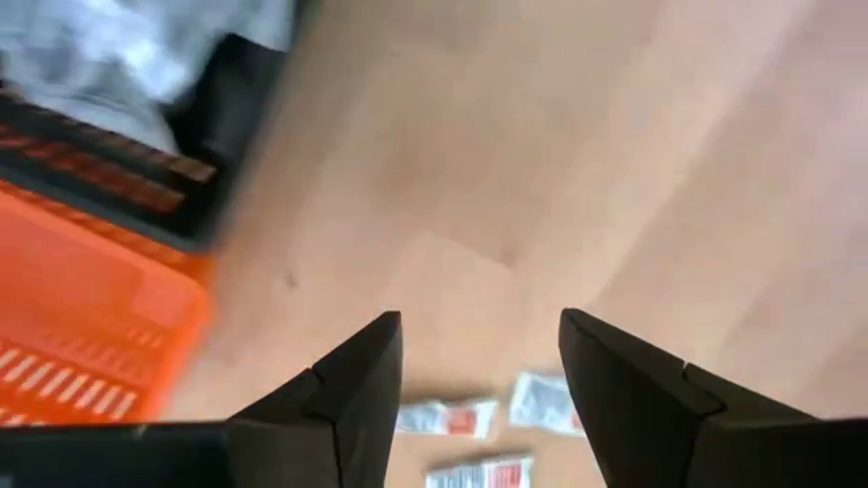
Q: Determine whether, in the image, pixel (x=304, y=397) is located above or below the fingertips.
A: below
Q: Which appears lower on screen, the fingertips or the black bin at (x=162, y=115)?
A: the fingertips
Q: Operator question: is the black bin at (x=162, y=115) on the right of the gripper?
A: no
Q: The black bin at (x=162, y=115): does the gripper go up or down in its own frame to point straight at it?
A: up
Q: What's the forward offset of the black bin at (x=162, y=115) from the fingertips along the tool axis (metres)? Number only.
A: 0.052
